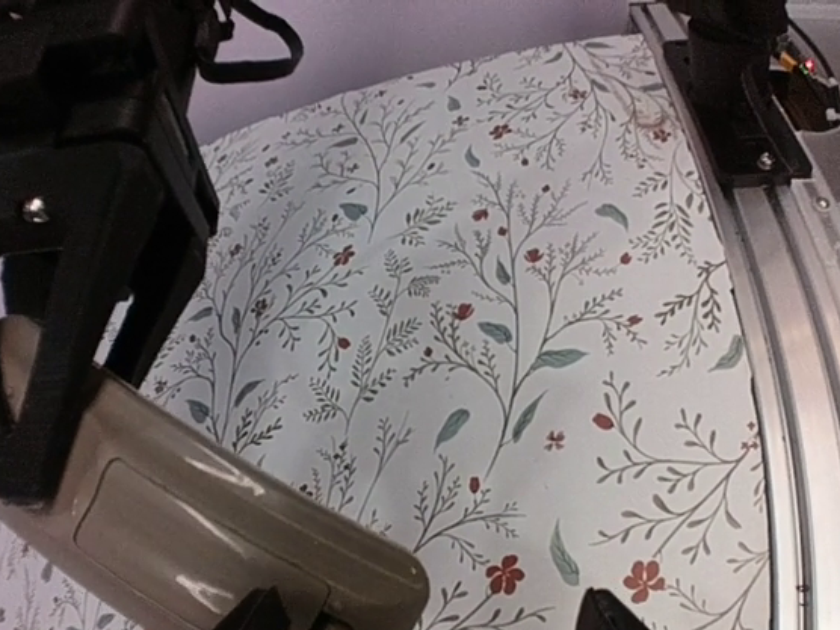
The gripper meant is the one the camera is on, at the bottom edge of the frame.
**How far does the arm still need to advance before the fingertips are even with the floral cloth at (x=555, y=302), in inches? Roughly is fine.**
Roughly 8in ahead of the tips.

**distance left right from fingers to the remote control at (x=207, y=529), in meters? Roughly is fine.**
Something like 0.05m to the left.

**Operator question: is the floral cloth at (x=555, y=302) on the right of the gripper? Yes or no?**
Yes.

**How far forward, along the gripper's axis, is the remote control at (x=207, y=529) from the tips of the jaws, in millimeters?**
About 9mm.

